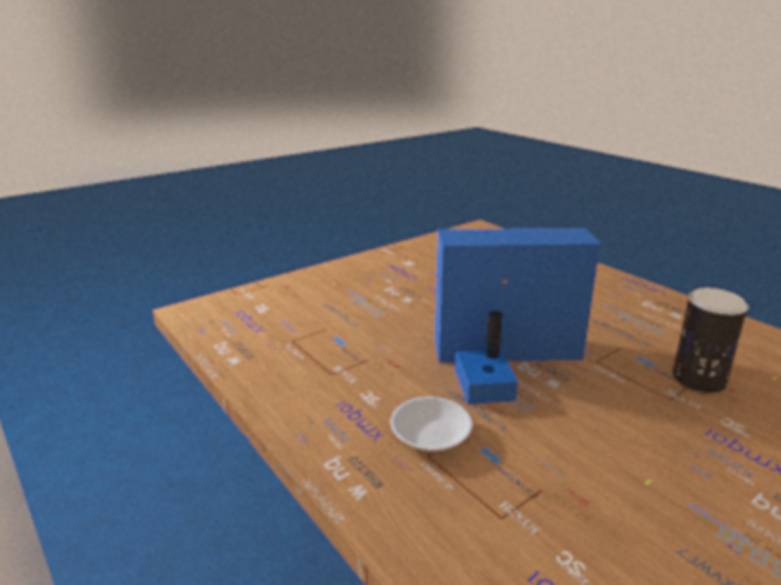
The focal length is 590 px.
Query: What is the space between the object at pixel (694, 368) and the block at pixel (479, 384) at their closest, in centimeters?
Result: 21.8 cm
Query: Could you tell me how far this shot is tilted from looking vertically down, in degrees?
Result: 64 deg
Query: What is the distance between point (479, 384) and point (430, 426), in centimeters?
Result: 8.1 cm
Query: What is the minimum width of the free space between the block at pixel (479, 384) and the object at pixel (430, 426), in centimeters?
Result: 2.9 cm
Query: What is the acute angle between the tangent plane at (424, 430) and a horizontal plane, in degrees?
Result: 0 deg
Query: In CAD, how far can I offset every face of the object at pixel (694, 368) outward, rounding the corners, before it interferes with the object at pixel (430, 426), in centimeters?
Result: 29.4 cm
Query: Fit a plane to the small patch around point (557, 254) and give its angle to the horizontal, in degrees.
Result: 88 deg
